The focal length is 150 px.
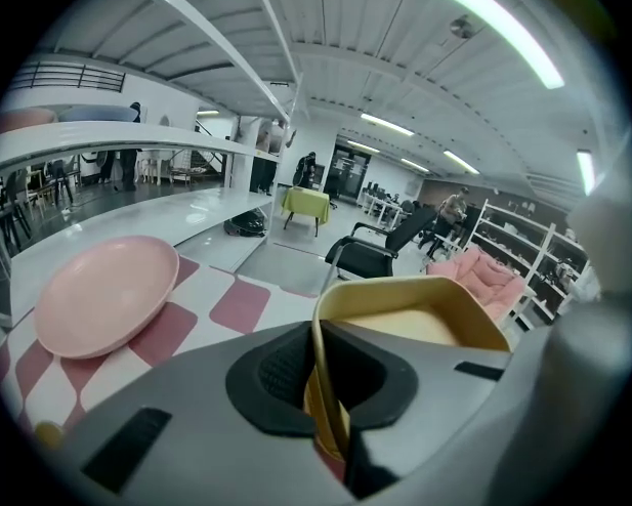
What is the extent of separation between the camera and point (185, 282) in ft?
0.650

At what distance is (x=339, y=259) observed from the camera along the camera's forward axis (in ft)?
3.504

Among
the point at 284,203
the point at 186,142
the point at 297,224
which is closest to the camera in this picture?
the point at 186,142

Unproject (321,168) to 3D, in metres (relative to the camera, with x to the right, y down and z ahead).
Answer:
(0.170, -2.781, 4.674)

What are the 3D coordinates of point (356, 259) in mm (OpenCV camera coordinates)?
(303, 50, 1122)

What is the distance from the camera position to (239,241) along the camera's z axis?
56.12 inches

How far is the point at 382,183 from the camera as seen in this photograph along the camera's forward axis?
503.9cm

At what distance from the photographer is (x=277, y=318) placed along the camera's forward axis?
198mm

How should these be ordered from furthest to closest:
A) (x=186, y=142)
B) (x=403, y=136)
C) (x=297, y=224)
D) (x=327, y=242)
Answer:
(x=403, y=136) → (x=297, y=224) → (x=327, y=242) → (x=186, y=142)

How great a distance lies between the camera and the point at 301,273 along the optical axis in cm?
160.4

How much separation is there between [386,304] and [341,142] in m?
6.149

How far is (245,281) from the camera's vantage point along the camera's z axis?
0.794 feet

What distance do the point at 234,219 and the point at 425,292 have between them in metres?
1.672

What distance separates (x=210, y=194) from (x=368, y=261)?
1453mm

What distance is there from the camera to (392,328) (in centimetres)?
13.2

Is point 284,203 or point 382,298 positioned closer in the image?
point 382,298

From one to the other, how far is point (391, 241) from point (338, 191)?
184.58 inches

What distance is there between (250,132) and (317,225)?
5.273ft

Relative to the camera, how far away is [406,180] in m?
4.856

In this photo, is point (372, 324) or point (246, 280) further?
point (246, 280)

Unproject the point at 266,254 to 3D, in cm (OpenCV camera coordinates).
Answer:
(-56.3, 1.9, 172.1)

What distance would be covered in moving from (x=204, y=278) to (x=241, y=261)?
3.637ft

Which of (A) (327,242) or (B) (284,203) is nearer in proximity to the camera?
(B) (284,203)
